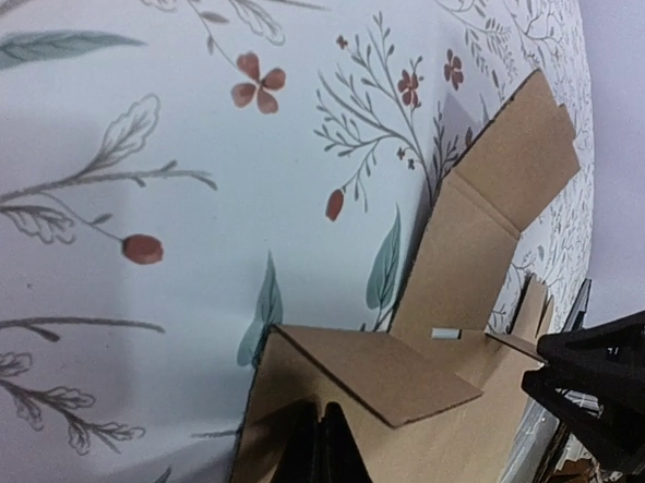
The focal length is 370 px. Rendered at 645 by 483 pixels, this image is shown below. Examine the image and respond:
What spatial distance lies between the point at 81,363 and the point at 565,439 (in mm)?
1020

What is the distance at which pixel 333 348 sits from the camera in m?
0.09

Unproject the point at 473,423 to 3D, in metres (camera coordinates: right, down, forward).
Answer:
(0.091, 0.111, 0.195)

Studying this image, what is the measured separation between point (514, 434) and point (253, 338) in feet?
1.11

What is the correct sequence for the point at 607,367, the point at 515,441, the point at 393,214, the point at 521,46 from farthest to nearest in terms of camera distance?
1. the point at 515,441
2. the point at 521,46
3. the point at 607,367
4. the point at 393,214

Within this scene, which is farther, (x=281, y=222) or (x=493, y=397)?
(x=493, y=397)

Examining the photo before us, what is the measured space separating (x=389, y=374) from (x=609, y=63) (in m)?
0.70

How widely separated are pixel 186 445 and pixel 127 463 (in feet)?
0.05

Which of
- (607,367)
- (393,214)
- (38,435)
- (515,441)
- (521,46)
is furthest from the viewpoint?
(515,441)

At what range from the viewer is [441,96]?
126 mm

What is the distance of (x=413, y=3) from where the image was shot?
10.9 cm

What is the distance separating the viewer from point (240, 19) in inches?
2.71

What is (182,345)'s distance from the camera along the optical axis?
0.07 meters

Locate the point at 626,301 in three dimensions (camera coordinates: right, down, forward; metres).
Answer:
(0.604, 0.126, 0.563)

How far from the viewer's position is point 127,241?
6.1 centimetres

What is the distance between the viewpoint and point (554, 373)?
173mm

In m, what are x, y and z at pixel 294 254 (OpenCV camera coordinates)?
(-0.007, 0.003, 0.088)

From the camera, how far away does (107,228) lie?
58 mm

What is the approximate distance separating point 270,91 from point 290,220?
0.098 feet

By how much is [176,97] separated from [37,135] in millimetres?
27

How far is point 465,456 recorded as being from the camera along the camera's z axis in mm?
200

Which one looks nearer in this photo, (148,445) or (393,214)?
(148,445)
